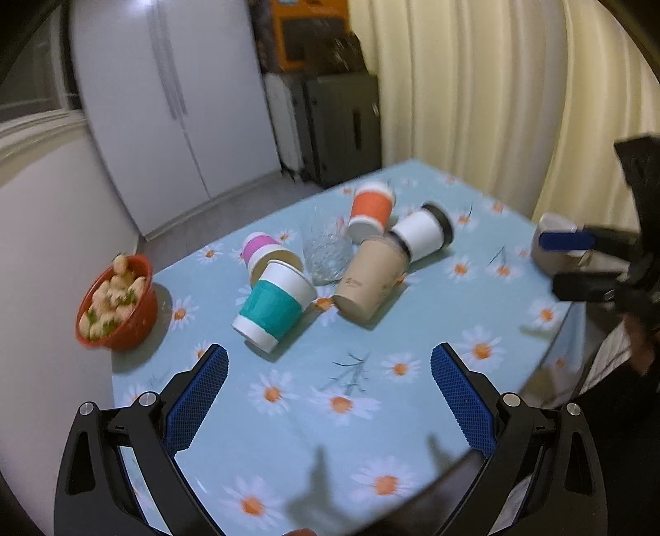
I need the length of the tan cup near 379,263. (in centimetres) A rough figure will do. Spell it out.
Eleven centimetres
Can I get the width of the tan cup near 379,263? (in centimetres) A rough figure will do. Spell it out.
Six centimetres
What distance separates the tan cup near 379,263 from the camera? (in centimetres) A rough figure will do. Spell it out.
Twenty-nine centimetres
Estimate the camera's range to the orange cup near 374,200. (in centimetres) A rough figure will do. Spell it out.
Thirty-eight centimetres
